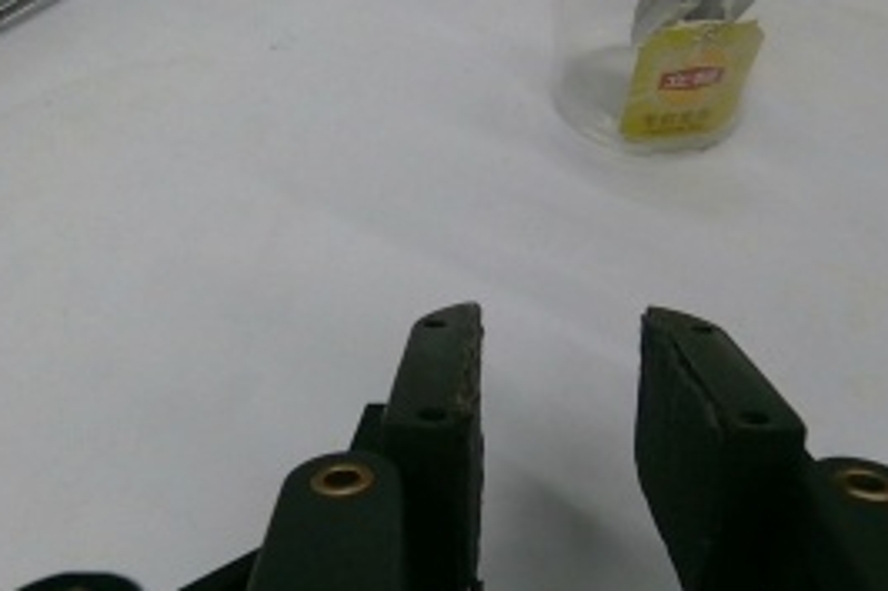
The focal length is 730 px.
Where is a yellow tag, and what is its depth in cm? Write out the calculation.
Pixel: (699, 55)
Endpoints: (632, 80), (746, 80)
Size in pixels = 746 − 632 = 114 px
Physical size ≈ 2.6 cm
Distance from the camera = focal length × physical size ÷ size in pixels = 730 × 2.6 ÷ 114 = 16.6 cm
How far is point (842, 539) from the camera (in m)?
0.062
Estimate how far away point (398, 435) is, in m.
0.074
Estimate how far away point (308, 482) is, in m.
0.070
